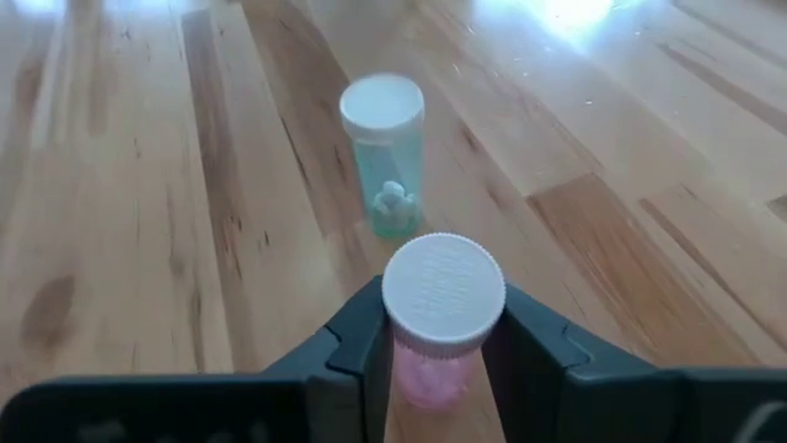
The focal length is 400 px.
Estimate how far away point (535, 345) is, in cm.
6.8
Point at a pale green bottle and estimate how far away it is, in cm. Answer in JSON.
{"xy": [387, 156], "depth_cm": 12.8}
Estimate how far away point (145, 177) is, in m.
0.196
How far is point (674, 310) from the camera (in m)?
0.144
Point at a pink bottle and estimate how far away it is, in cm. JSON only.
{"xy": [433, 323], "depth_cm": 7.8}
